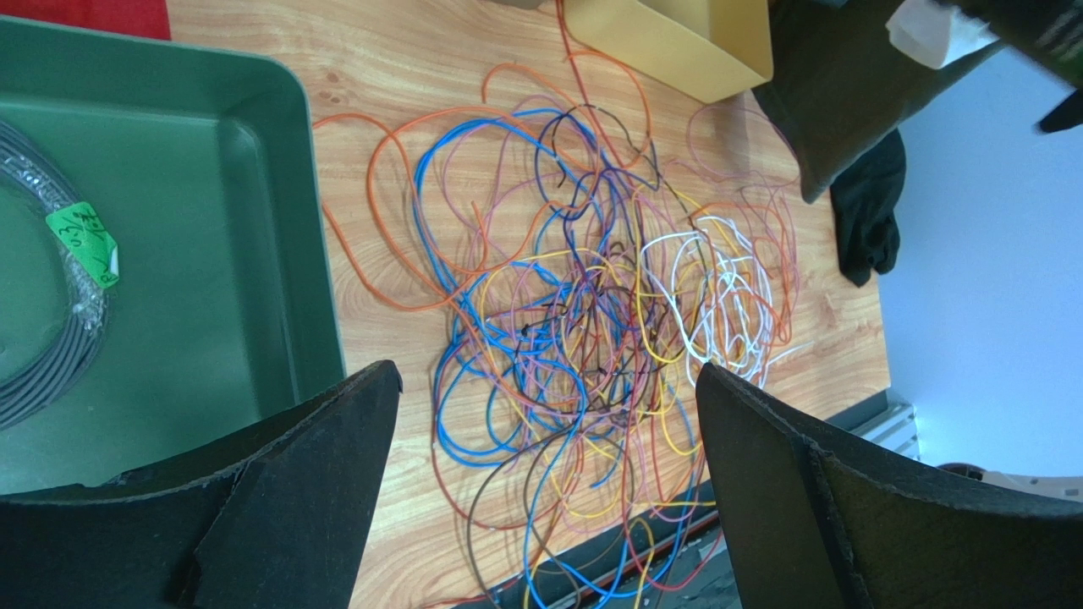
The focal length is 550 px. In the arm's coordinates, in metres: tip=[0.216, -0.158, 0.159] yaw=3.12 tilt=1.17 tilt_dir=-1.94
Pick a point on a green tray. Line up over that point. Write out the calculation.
Green tray: at (191, 228)
Spot straight below the gripper: (349, 388)
Gap right in the image ≈ -0.072 m
Gap up in the image ≈ 0.063 m
Image right, in the arm's axes = (cos(yaw), sin(yaw)) = (cos(3.12), sin(3.12)) = (-1.000, 0.022)
Image up, in the arm's axes = (-sin(yaw), cos(yaw)) = (-0.022, -1.000)
Move = gap right * image right + gap up * image up = -0.072 * (-1.000, 0.022) + 0.063 * (-0.022, -1.000) = (0.071, -0.065) m
Target = tip + move = (0.216, -0.158) + (0.071, -0.065) = (0.287, -0.223) m
Length of the move = sqrt(0.071^2 + (-0.065)^2) = 0.096 m
Lined up before the move (within 0.02 m)? 0.096 >= 0.02, so no
